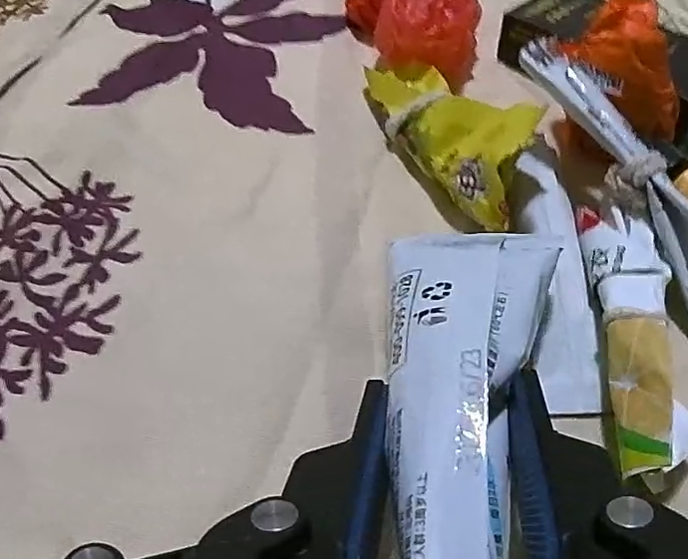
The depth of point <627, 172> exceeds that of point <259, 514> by 7 centimetres.
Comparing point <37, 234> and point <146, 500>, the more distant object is point <37, 234>.
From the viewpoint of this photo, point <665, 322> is 14 centimetres away.
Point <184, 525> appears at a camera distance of 13 centimetres.
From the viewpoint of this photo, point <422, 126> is 19 centimetres away.
